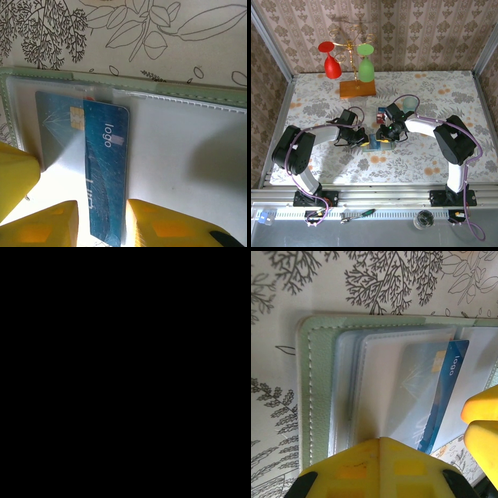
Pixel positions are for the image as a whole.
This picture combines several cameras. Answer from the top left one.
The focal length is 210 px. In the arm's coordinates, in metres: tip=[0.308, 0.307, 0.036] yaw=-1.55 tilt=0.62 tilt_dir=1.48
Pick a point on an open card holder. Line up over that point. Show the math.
Open card holder: pixel (206, 173)
Where the gripper would land: (119, 192)
Gap right in the picture ≈ 0.035 m
Gap up in the picture ≈ 0.022 m
Picture right, in the arm's axes = (cos(yaw), sin(yaw)) = (cos(-1.55), sin(-1.55)) = (0.021, -1.000)
Picture up, in the arm's axes = (-sin(yaw), cos(yaw)) = (1.000, 0.021)
Move = gap right × picture right + gap up × picture up = 0.035 × (0.021, -1.000) + 0.022 × (1.000, 0.021) = (0.023, -0.035) m
Target = tip + move = (0.308, 0.307) + (0.023, -0.035) = (0.331, 0.272) m
Length of the move = √(0.023² + (-0.035)²) = 0.042 m
Lined up already (within 0.02 m)? 0.042 ≥ 0.02, so no
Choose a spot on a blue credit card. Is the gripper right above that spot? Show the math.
Blue credit card: pixel (106, 157)
Where the gripper would land: (119, 192)
Gap right in the picture ≈ -0.007 m
Gap up in the picture ≈ 0.018 m
Picture right, in the arm's axes = (cos(yaw), sin(yaw)) = (cos(-1.55), sin(-1.55)) = (0.021, -1.000)
Picture up, in the arm's axes = (-sin(yaw), cos(yaw)) = (1.000, 0.021)
Move = gap right × picture right + gap up × picture up = -0.007 × (0.021, -1.000) + 0.018 × (1.000, 0.021) = (0.018, 0.007) m
Target = tip + move = (0.308, 0.307) + (0.018, 0.007) = (0.326, 0.314) m
Length of the move = √(0.018² + 0.007²) = 0.019 m
Lined up (within 0.02 m)? 0.019 < 0.02, so yes
